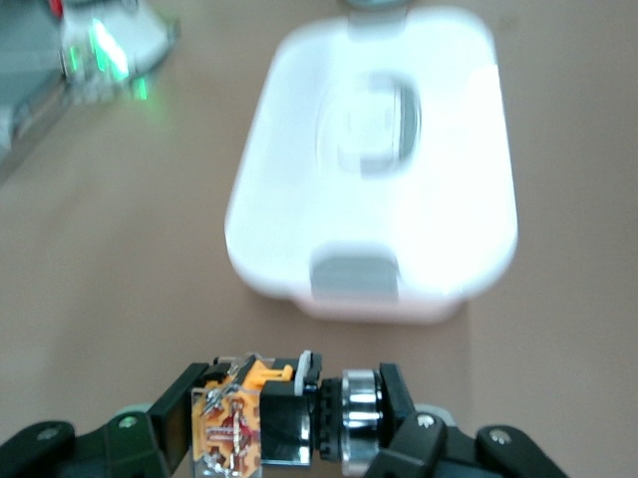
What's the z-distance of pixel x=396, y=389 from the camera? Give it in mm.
132 millimetres.
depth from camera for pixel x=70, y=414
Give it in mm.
443 millimetres.
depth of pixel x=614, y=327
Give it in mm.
376 millimetres.
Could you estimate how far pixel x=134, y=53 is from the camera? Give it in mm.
719 millimetres.
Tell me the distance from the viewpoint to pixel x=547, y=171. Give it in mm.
477 millimetres.
